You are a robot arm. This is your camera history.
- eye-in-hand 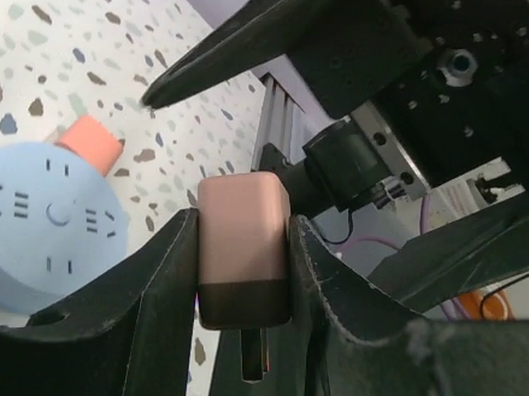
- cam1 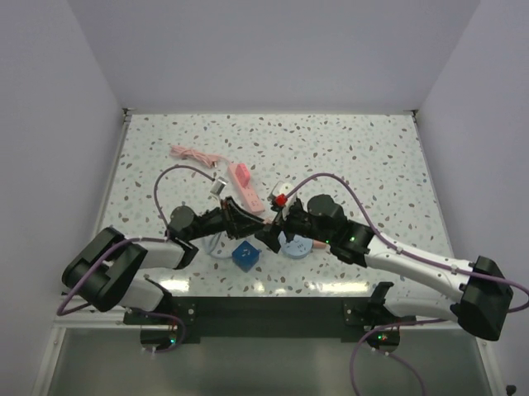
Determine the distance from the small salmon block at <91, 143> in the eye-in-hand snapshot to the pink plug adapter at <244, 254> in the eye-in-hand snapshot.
23.2 centimetres.
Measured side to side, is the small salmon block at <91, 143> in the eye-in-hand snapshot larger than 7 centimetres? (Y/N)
N.
